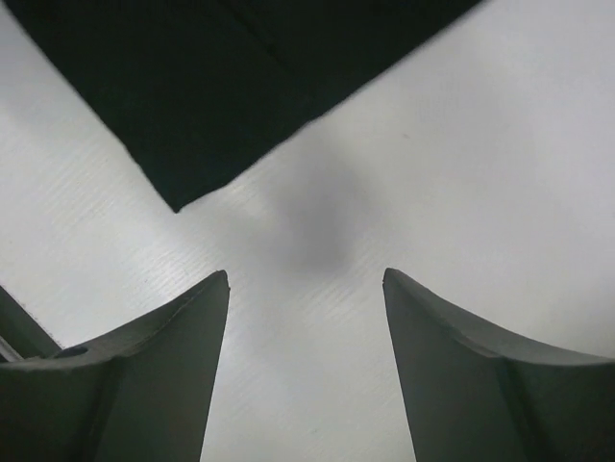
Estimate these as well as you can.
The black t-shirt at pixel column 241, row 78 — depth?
228 mm
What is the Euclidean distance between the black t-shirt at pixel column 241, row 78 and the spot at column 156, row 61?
52 mm
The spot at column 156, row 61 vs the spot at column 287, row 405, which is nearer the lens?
The spot at column 156, row 61
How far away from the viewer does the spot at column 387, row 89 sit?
237 mm
